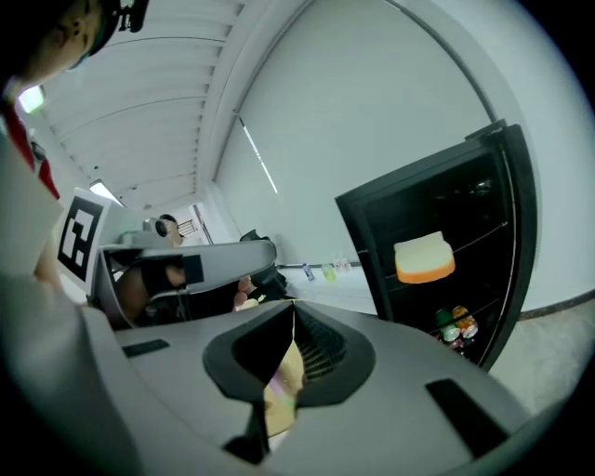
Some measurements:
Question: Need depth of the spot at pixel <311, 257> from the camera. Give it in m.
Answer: around 1.493 meters

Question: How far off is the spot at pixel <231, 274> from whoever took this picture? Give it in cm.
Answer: around 9.1 centimeters

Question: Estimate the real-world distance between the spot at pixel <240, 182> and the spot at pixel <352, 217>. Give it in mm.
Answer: around 2042 millimeters

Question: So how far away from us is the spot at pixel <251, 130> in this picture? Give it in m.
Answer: around 1.309 meters

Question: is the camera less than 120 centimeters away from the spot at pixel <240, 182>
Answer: no

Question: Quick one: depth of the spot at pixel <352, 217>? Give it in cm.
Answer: around 23.0 centimeters

